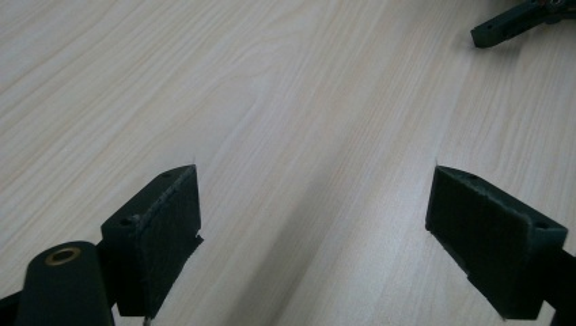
the point at (x=546, y=160) camera depth: 198 mm
camera-to-point at (x=557, y=269) distance: 64 mm
farther from camera (the point at (x=284, y=52) vs the point at (x=419, y=302)): The point at (x=284, y=52)
deeper of the point at (x=235, y=15) and the point at (x=69, y=82): The point at (x=235, y=15)
camera-to-point at (x=175, y=41) distance: 214 mm
